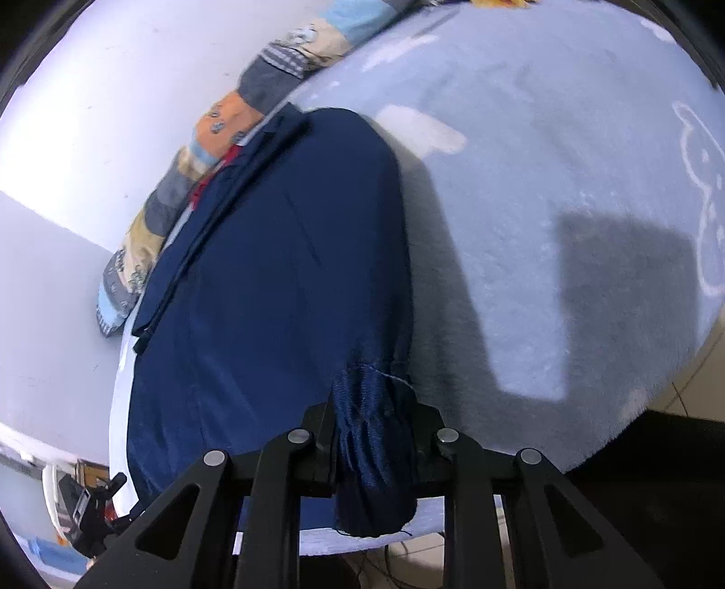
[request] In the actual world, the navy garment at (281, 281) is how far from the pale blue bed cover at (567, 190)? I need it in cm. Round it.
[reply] About 17 cm, straight-line.
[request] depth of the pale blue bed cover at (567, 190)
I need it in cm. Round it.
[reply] It's roughly 9 cm from the lens.
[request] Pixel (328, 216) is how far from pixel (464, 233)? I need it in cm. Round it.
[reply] 9 cm or so.
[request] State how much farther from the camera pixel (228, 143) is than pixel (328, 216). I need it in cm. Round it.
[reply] Roughly 41 cm.
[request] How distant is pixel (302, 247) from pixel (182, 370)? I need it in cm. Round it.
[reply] I'd say 19 cm.
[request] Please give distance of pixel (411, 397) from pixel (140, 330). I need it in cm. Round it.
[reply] About 54 cm.
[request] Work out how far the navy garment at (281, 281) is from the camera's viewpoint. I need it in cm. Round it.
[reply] It's roughly 18 cm from the lens.
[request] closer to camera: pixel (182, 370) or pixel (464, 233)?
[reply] It's pixel (464, 233).
